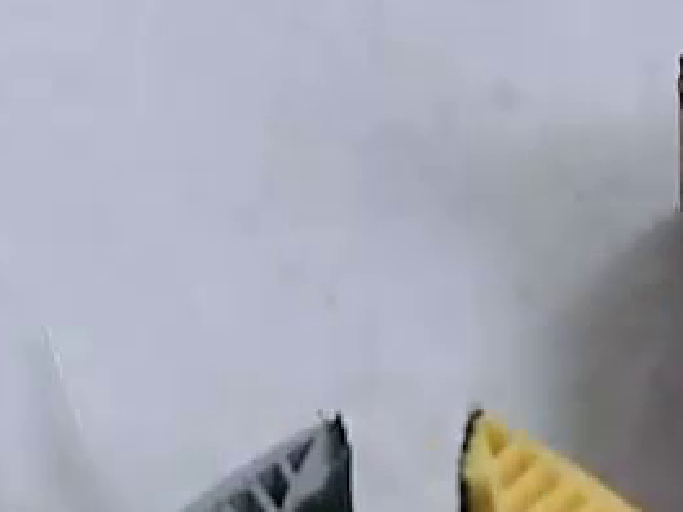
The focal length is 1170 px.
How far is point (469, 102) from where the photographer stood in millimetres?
247

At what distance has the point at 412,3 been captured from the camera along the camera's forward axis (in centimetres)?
26.2

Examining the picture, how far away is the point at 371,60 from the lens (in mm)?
257

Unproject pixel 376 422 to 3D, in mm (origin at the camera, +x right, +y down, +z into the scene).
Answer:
(7, 31, 219)

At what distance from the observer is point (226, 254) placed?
0.243m

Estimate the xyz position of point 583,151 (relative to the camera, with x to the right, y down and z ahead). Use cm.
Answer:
(5.0, -2.2, 23.6)

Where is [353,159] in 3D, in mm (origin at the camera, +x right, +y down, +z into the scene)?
(2, -21, 247)

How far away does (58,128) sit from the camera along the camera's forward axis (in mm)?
267

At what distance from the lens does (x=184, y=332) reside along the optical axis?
9.31 inches

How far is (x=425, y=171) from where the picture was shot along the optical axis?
0.242 meters

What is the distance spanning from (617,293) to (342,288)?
2.13 inches

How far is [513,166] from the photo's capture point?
0.780 ft

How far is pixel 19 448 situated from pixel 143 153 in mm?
68

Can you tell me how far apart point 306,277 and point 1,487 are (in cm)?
7.0

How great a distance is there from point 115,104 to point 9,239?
3.8 cm

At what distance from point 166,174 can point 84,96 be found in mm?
31

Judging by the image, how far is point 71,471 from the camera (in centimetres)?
22.8

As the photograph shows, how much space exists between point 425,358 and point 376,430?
0.017m
